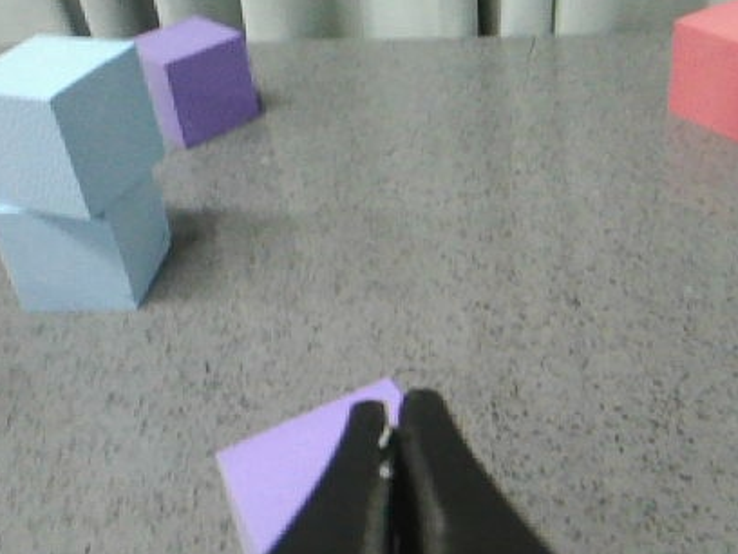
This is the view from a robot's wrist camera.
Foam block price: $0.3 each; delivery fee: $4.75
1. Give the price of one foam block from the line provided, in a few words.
$0.3 each
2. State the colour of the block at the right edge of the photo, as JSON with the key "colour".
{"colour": "red"}
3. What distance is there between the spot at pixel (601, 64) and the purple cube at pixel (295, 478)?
448 millimetres
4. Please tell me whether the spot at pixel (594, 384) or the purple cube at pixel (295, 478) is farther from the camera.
The spot at pixel (594, 384)
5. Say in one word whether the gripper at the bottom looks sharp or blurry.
Blurry
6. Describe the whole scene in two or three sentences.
Several coloured blocks sit on a grey, speckled surface, with two light blue ones stacked at the left, a purple one behind them and a red one at the right edge. Another purple block is in the foreground, partly hidden by the dark gripper at the bottom. A row of pale vertical shapes runs along the top edge.
